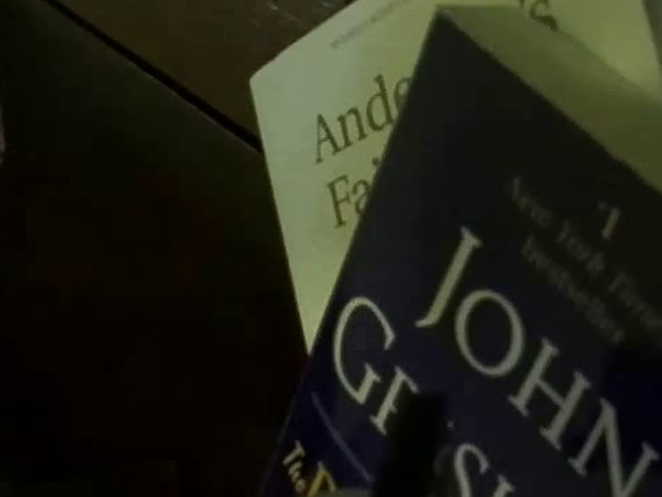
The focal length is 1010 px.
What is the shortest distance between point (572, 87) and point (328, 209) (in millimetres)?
95

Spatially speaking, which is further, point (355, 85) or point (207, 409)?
point (207, 409)

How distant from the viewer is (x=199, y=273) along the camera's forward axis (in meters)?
0.36

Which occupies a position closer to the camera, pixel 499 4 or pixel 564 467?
pixel 564 467

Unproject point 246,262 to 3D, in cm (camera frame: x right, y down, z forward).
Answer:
(-2.6, 0.5, 33.6)

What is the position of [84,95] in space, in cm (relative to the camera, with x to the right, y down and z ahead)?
(-9.2, -5.8, 42.0)

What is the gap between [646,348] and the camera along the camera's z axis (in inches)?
6.00

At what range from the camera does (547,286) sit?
0.17 meters

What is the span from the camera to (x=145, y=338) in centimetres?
39.3

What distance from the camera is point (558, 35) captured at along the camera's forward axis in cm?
19.3

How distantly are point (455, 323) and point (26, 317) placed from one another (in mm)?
329

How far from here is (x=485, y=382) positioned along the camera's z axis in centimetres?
18.2

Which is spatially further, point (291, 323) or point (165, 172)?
point (165, 172)

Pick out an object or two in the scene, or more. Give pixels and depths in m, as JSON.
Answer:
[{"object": "dark-blue book", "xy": [544, 350], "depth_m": 0.170}]

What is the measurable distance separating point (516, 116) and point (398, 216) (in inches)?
1.46

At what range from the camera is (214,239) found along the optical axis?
35.1cm

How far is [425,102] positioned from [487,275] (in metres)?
0.04

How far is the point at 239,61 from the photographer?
0.33 meters
